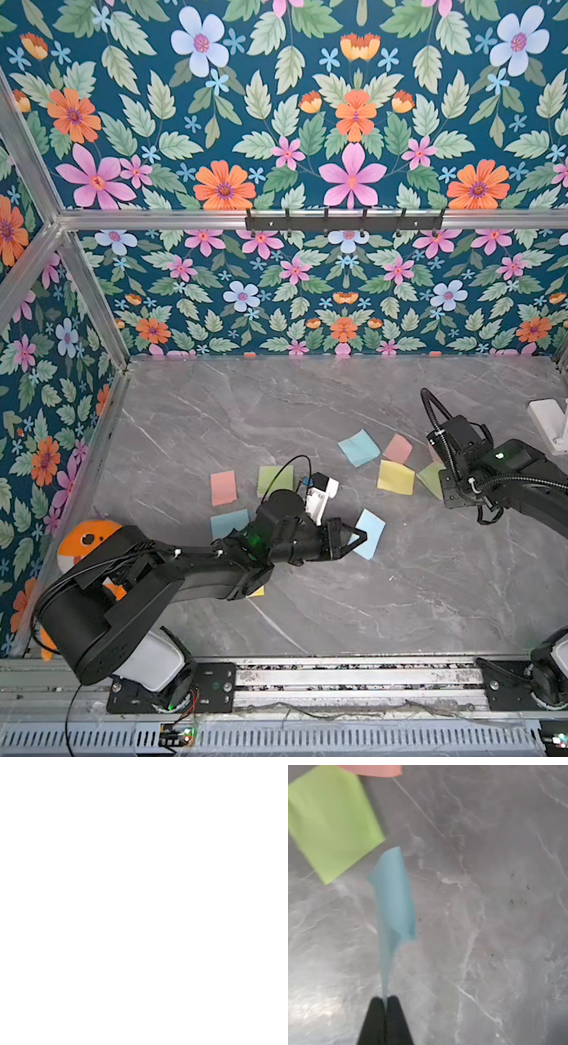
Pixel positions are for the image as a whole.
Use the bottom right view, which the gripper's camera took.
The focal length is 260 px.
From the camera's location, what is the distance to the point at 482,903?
25.4 centimetres

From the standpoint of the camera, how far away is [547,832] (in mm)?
275

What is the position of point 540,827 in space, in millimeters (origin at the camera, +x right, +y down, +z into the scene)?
(106, -72, 270)

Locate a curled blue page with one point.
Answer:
(391, 899)

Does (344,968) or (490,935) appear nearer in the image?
(344,968)

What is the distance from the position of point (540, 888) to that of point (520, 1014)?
115mm

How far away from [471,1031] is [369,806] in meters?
0.210

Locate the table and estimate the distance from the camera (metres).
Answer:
[516, 919], 0.272 metres

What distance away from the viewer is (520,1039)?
291 mm

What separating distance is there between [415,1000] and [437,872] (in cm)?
10.5

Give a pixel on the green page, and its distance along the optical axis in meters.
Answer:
(328,819), 0.182 meters

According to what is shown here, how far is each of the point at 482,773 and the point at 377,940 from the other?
168mm

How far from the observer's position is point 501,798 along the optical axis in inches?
9.75

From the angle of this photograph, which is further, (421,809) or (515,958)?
(515,958)

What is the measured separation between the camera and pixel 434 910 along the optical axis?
23.5 centimetres

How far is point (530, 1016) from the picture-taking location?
0.961 feet

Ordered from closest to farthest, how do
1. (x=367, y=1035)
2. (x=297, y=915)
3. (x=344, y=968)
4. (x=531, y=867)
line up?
1. (x=367, y=1035)
2. (x=297, y=915)
3. (x=344, y=968)
4. (x=531, y=867)

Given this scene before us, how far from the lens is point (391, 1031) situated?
0.080 metres

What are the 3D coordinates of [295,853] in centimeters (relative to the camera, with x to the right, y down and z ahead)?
(-10.0, -3.6, 17.8)

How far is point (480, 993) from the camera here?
0.872 feet
